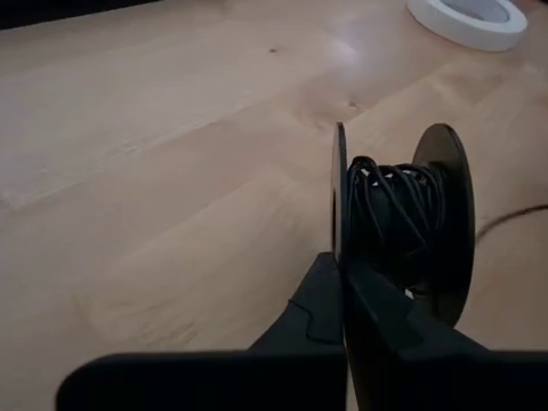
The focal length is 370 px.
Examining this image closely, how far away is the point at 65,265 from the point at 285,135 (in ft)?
0.40

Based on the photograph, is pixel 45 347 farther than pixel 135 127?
No

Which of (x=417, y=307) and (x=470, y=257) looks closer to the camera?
(x=417, y=307)

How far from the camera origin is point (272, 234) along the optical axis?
0.540 feet

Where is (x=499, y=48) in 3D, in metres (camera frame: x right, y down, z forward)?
(0.205, -0.143, 0.317)

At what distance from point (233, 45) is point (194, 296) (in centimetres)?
18.4

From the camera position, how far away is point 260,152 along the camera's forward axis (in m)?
0.20

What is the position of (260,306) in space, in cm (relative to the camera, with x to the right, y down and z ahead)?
(-0.5, 3.9, 14.3)

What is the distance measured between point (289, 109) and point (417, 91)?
0.10 m

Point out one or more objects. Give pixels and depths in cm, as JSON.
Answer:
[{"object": "small round black spool", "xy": [399, 211], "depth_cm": 11.5}]

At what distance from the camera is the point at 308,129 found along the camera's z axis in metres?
0.21

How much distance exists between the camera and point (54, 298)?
13.6 centimetres

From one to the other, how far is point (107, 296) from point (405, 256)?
0.11 m

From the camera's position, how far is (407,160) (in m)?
0.21

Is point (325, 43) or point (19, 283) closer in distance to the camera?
point (19, 283)

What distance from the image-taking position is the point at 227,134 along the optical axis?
20.1 centimetres

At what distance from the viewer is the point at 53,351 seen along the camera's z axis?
12.5cm

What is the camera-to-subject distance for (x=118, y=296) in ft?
0.46
